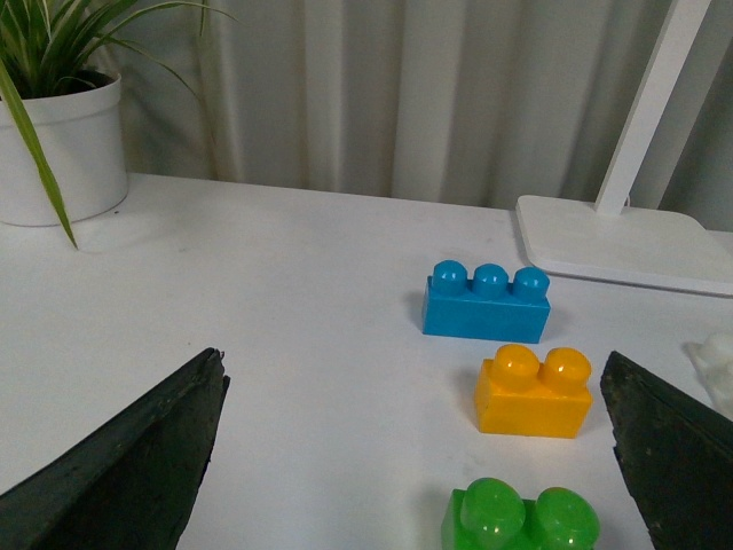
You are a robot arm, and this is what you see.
Depth-wise, the point at (172,127) exceeds the point at (502,277) by 32cm.
In this image, the depth of the point at (581,378) is roughly 28cm.
The point at (171,233) lies at roughly 51cm from the camera.
Measured from the camera, the point at (562,479) is 28cm away.
